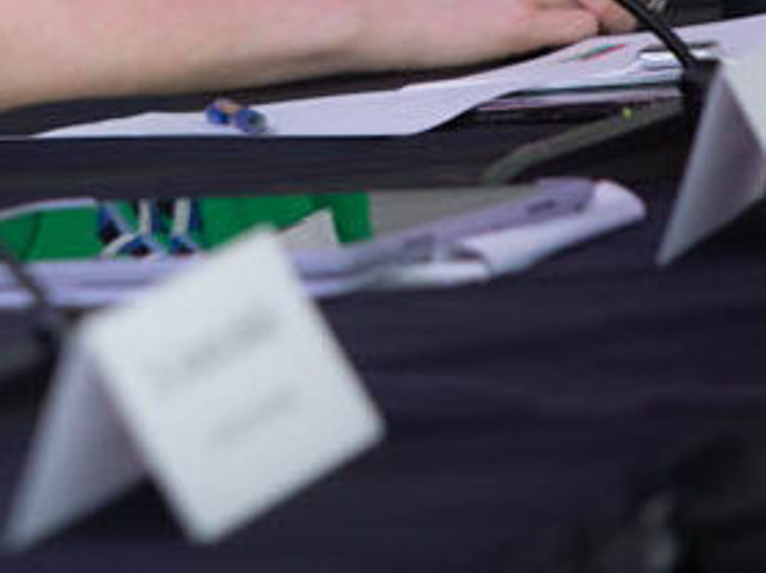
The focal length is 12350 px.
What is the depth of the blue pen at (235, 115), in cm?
499.6
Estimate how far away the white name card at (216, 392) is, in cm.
451.0
